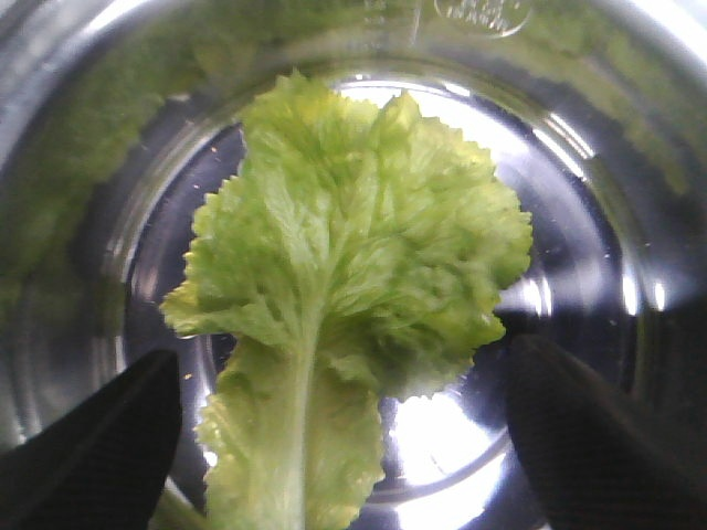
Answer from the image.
Q1. The surface at (634, 405) or the surface at (57, 325), farther from camera?
A1. the surface at (57, 325)

Q2. i need the depth for the surface at (260, 369)
A2. 0.180 m

Q3. Please tell me the depth of the surface at (173, 167) as seen from the camera.
A3. 0.168 m

Q4. The surface at (274, 396): less than 0.086 m from camera?
A4. no

Q5. Based on this photo, what's the distance between the surface at (173, 167) and the surface at (260, 369)?
A5. 0.070 m

Q6. Please tell me the depth of the surface at (370, 420) as seen from the camera.
A6. 0.178 m

Q7. Distance, the surface at (634, 405) to the surface at (57, 325)?
A7. 0.136 m

Q8. Next, the distance between the surface at (370, 420) and the surface at (297, 117).
A8. 0.107 m

